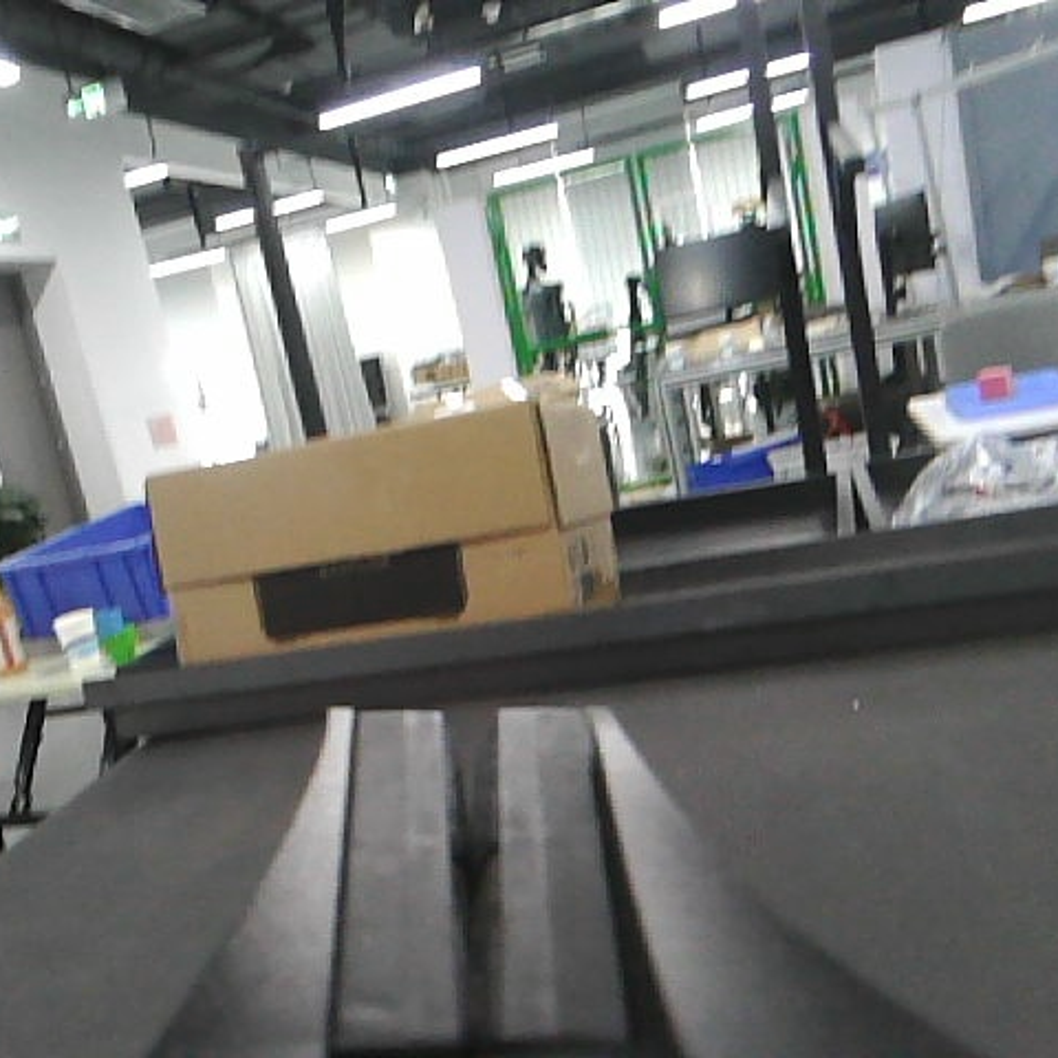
The real-world width of the cardboard box near <472, 516> is close to 0.7 ft.
Tip to tip, the cardboard box near <472, 516> measures about 1.7 ft.
The range from the camera to the cardboard box near <472, 516> is 3.7 ft.
In camera coordinates, the blue bin near <100, 563> has a depth of 6.2 ft.
